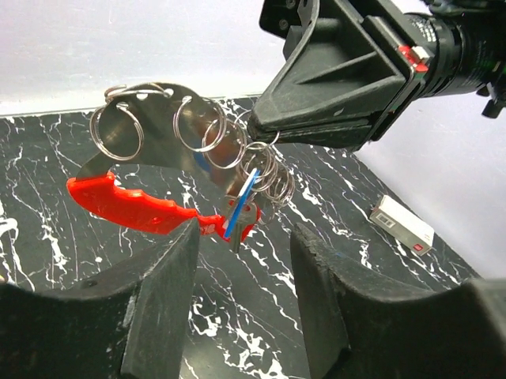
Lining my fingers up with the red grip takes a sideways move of 5.9 cm left.
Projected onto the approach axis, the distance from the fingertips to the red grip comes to 1.5 cm.
